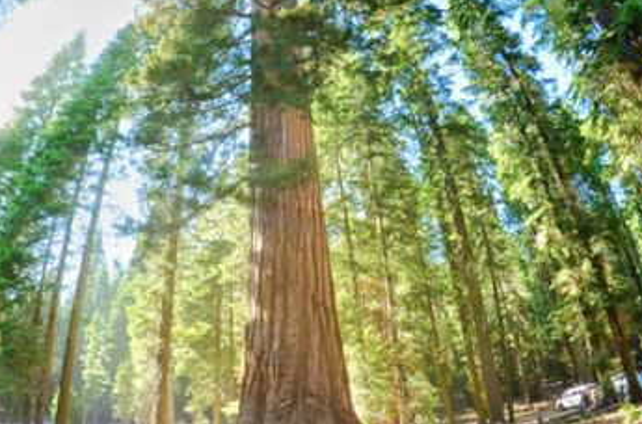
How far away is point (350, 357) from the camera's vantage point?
74.6ft

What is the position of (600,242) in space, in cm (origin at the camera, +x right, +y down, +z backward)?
(914, 98, -1864)

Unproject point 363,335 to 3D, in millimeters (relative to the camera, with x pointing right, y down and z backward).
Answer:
(1615, 5020, -22178)

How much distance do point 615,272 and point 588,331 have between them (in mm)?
2232

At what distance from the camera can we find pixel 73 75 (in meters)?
25.9

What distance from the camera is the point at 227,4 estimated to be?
1010 cm

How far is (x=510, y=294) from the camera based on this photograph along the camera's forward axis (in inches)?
1162

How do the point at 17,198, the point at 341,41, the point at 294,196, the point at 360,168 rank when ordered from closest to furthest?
the point at 341,41
the point at 294,196
the point at 17,198
the point at 360,168

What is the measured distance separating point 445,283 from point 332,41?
59.7ft

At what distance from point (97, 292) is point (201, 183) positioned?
6760 cm

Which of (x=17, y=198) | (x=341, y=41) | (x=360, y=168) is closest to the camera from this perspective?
(x=341, y=41)

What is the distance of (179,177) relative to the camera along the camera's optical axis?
10.2 meters

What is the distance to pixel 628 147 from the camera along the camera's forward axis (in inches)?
673

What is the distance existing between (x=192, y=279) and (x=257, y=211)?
46.4 feet

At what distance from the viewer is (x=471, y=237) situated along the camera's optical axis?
2203 cm

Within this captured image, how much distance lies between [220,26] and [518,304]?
1011 inches

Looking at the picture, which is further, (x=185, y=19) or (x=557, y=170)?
(x=557, y=170)

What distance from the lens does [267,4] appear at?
1067cm

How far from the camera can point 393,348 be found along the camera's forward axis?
20.7 m

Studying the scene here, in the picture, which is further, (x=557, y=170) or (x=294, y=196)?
(x=557, y=170)

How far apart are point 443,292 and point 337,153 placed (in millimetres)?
7547

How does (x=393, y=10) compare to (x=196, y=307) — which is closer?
(x=393, y=10)

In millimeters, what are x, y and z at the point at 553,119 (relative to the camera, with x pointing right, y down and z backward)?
(8606, -3507, -20855)
